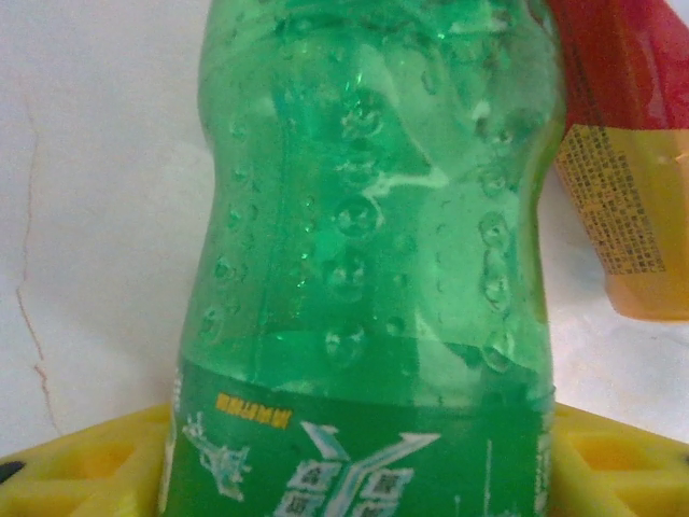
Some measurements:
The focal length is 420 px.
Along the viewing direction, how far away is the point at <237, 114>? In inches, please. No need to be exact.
around 3 inches

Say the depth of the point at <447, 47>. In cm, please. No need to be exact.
around 6 centimeters

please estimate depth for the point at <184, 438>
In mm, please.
around 62 millimeters

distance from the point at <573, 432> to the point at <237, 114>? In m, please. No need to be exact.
around 0.08 meters

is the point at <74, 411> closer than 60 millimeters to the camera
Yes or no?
no

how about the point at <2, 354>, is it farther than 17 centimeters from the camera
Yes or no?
no

